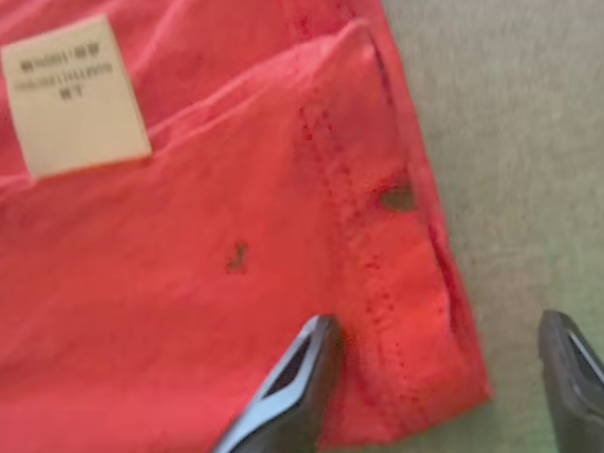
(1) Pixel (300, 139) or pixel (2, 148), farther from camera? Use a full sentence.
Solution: Measured from the camera, the farther of pixel (300, 139) and pixel (2, 148) is pixel (2, 148).
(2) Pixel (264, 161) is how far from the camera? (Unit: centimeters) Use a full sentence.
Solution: Relative to the camera, pixel (264, 161) sits at a depth of 11.9 cm.
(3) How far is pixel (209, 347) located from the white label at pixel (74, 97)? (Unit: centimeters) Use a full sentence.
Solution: Measured in 3D, the distance from pixel (209, 347) to the white label at pixel (74, 97) is 6.7 cm.
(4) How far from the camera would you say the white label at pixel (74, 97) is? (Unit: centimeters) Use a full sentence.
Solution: The estimated depth of the white label at pixel (74, 97) from the camera is 13.6 cm.
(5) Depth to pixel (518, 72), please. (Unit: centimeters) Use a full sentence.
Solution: The depth of pixel (518, 72) is 13.0 cm.
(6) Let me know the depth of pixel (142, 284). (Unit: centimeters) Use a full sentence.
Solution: Seen from the camera, pixel (142, 284) lies at a depth of 12.5 cm.
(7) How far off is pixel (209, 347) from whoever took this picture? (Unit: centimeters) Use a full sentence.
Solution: Along the camera's viewing axis, pixel (209, 347) is 11.6 cm out.
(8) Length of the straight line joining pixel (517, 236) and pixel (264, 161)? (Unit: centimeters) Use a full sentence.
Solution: The segment joining pixel (517, 236) and pixel (264, 161) has a length of 6.0 cm.
